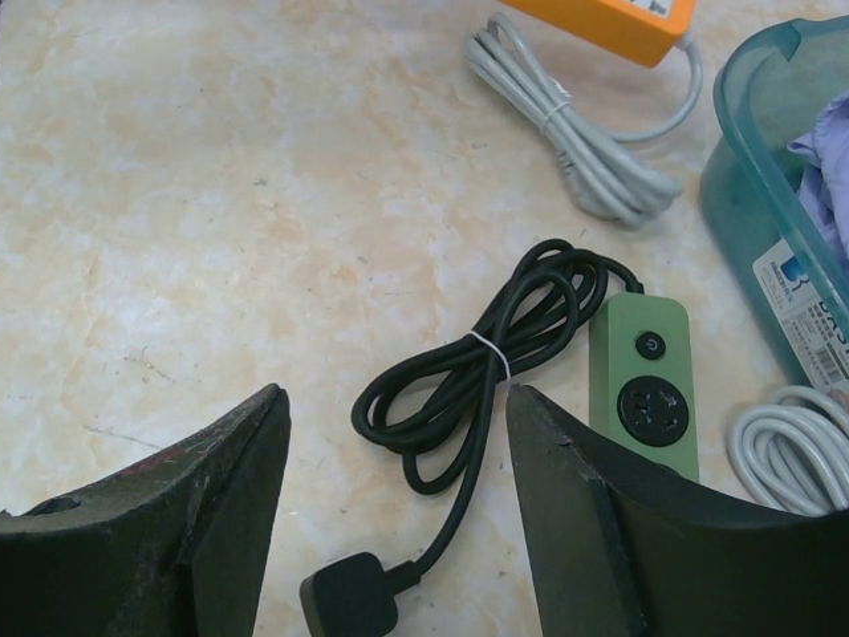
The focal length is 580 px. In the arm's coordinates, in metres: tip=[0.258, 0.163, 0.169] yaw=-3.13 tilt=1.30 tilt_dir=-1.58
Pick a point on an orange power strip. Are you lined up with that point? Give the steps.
Orange power strip: pixel (633, 27)
Where the gripper would land if lowered straight down: (376, 491)
Gap right in the picture ≈ 0.146 m
Gap up in the picture ≈ 0.269 m
Picture right, in the arm's axes = (cos(yaw), sin(yaw)) = (cos(-3.13), sin(-3.13)) = (-1.000, -0.012)
Picture up, in the arm's axes = (-sin(yaw), cos(yaw)) = (0.012, -1.000)
Move = gap right * picture right + gap up * picture up = 0.146 * (-1.000, -0.012) + 0.269 * (0.012, -1.000) = (-0.143, -0.271) m
Goal = tip + move = (0.258, 0.163) + (-0.143, -0.271) = (0.115, -0.108) m
Distance to move = sqrt((-0.143)^2 + (-0.271)^2) = 0.306 m
Lined up (within 0.02 m)? 0.306 >= 0.02, so no
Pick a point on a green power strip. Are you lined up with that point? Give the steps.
Green power strip: pixel (641, 368)
Where the gripper would land if lowered straight down: (376, 491)
Gap right in the picture ≈ 0.135 m
Gap up in the picture ≈ 0.059 m
Picture right, in the arm's axes = (cos(yaw), sin(yaw)) = (cos(-3.13), sin(-3.13)) = (-1.000, -0.012)
Picture up, in the arm's axes = (-sin(yaw), cos(yaw)) = (0.012, -1.000)
Move = gap right * picture right + gap up * picture up = 0.135 * (-1.000, -0.012) + 0.059 * (0.012, -1.000) = (-0.134, -0.061) m
Goal = tip + move = (0.258, 0.163) + (-0.134, -0.061) = (0.124, 0.102) m
Distance to move = sqrt((-0.134)^2 + (-0.061)^2) = 0.147 m
Lined up (within 0.02 m)? 0.147 >= 0.02, so no
